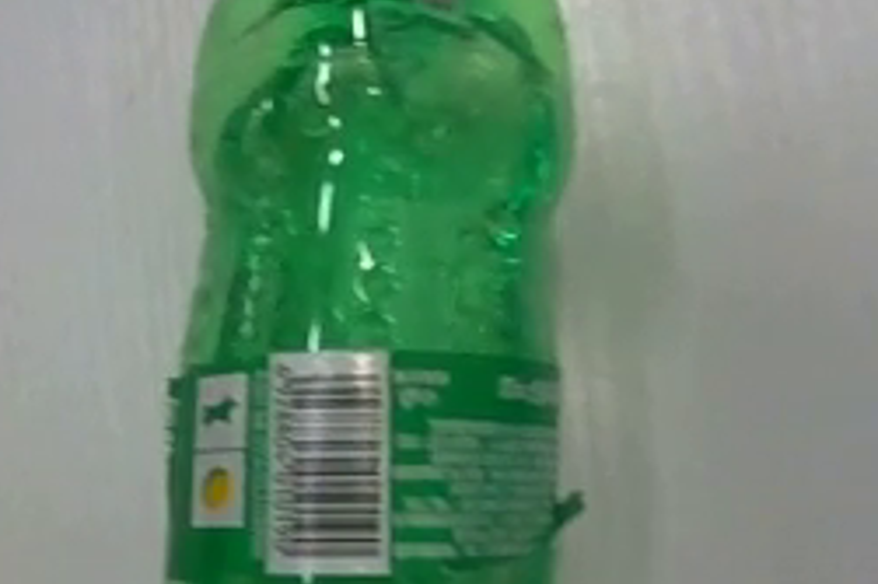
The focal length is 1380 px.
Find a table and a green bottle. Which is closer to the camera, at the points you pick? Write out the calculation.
Table: at (844, 68), depth ~ 24.3 cm
Green bottle: at (362, 491), depth ~ 18.8 cm
Depths: 18.8 < 24.3
Answer: green bottle
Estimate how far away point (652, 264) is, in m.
0.24
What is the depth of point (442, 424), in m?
0.19
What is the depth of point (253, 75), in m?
0.20
